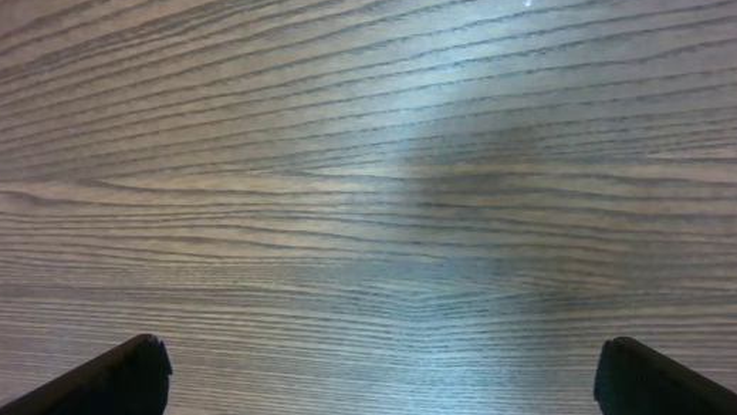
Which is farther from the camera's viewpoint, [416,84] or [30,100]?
[30,100]

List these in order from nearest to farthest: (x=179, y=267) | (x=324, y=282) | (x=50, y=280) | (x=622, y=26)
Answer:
(x=622, y=26) → (x=324, y=282) → (x=179, y=267) → (x=50, y=280)

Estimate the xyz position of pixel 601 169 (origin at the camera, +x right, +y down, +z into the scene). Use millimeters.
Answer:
(118, -19, 228)

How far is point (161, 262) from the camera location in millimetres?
302

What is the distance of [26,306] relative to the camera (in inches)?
13.31

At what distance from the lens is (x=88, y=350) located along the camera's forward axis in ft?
1.10

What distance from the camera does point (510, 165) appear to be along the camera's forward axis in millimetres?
238

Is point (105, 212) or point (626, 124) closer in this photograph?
point (626, 124)

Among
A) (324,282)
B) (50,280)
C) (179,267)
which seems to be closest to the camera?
(324,282)

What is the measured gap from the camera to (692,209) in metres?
0.22

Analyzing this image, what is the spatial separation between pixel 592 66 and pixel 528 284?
0.12 m

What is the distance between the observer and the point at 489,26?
22.4cm

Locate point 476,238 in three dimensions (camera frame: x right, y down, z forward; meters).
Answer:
(0.059, 0.017, 0.251)

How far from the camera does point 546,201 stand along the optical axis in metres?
0.24

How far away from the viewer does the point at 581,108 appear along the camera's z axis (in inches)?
8.80

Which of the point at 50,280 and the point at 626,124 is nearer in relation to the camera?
the point at 626,124

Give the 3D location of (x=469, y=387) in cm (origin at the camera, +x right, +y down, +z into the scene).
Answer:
(6.0, 10.6, 27.4)

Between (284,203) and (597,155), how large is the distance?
0.564 ft

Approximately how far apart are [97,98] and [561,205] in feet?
0.92

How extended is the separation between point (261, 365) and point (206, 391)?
49mm

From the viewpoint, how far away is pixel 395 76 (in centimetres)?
24.1

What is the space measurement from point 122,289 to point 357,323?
16.2 cm

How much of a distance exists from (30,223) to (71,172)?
2.13 inches
